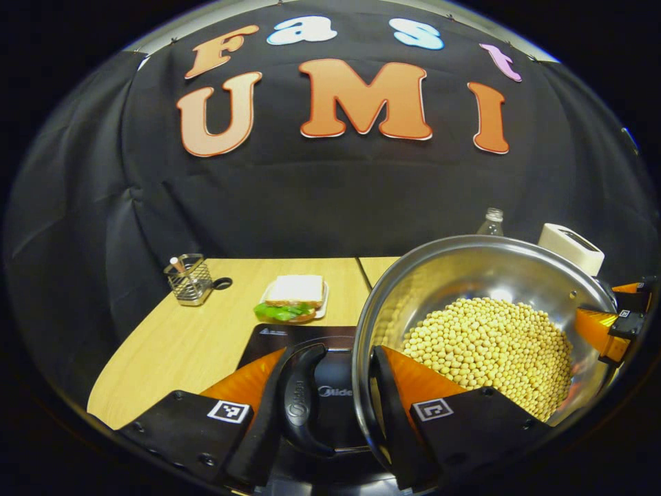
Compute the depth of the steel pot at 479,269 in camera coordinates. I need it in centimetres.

20.2 centimetres

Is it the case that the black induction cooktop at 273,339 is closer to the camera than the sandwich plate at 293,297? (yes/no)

yes

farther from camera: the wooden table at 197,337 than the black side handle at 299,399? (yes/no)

yes

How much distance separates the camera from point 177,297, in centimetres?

39.8 centimetres

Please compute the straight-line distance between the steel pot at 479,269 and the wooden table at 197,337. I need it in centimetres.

45.7 centimetres

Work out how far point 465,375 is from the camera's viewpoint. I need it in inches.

5.0 inches

